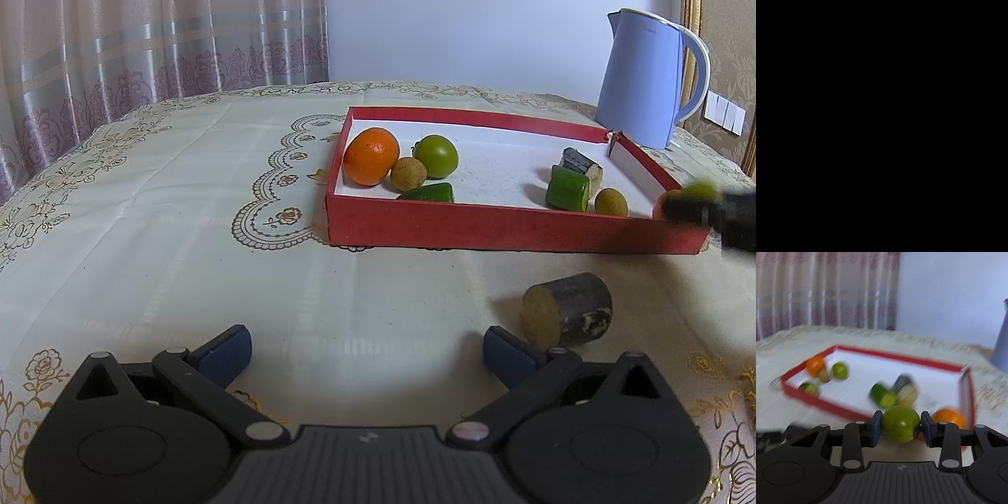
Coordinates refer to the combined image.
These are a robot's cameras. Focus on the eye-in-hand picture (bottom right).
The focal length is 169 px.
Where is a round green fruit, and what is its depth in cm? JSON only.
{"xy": [900, 423], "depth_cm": 12.2}
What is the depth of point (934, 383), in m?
0.33
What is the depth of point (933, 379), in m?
0.35
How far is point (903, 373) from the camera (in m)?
0.36
